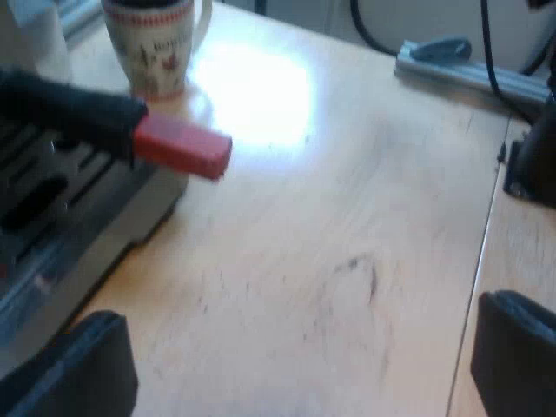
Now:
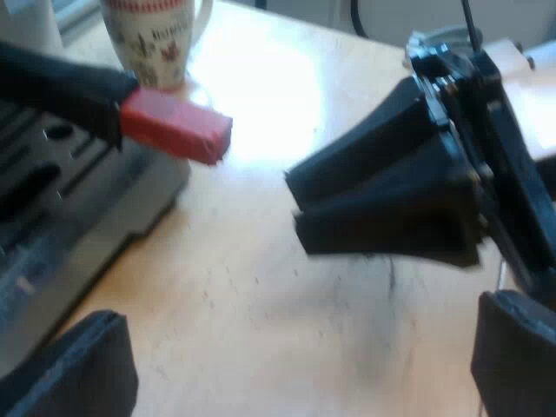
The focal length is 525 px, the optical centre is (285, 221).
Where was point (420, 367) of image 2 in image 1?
[395, 369]
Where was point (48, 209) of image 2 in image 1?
[56, 219]
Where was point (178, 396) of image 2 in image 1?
[173, 393]
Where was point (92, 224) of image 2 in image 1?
[96, 234]
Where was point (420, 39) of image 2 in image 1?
[411, 49]
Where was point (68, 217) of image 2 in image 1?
[74, 227]
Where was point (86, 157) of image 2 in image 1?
[91, 169]
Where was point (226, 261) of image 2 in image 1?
[220, 266]
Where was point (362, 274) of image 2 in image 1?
[346, 281]
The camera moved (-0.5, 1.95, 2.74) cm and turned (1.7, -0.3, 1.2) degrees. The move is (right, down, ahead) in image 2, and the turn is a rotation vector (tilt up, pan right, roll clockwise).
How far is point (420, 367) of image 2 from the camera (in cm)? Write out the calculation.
Match in image 1: (395, 369)
Lens distortion: small
Corrected for the turn = (395, 369) rotated by (-1.7, 0.3, -1.2) degrees = (402, 384)
Shift in x = 402 − 420 = -18 px
Pixels from centre = 402 − 285 = 117 px
Depth = (focal length × move right − pixels from centre × move ahead) ÷ shift = (525 × (-0.5) − 117 × 2.74) ÷ (-18) = (-262.5 − 320.58) ÷ (-18) = -583.08 ÷ (-18) = 32.4 cm
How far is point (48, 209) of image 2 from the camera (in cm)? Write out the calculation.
Match in image 1: (56, 219)
Lens distortion: small
Corrected for the turn = (56, 219) rotated by (-1.7, 0.3, -1.2) degrees = (59, 239)
Shift in y = 239 − 209 = 30 px
Pixels from centre = 239 − 221 = 18 px
Depth = (focal length × move down − pixels from centre × move ahead) ÷ shift = (525 × 1.95 − 18 × 2.74) ÷ 30 = (1023.75 − 49.32) ÷ 30 = 974.43 ÷ 30 = 32.5 cm
